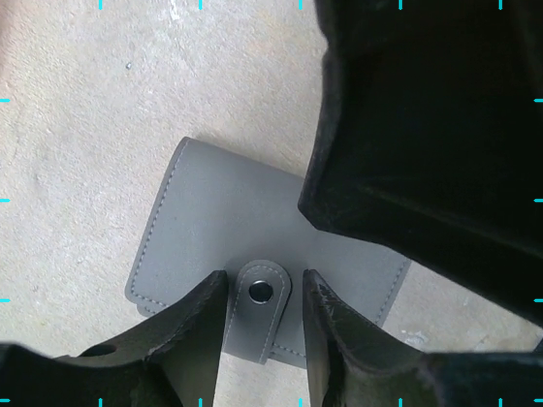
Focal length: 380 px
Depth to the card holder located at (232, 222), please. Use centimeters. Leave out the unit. 15.1
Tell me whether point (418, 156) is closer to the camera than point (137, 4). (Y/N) Y.
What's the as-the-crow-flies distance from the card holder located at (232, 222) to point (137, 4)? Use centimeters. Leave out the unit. 9.9
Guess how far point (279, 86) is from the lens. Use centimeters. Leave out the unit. 16.1
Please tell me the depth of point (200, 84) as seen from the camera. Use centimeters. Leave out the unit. 16.2
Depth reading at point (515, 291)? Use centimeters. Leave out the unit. 6.7
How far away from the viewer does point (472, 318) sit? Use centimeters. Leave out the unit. 17.1
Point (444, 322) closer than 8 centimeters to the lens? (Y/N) N.
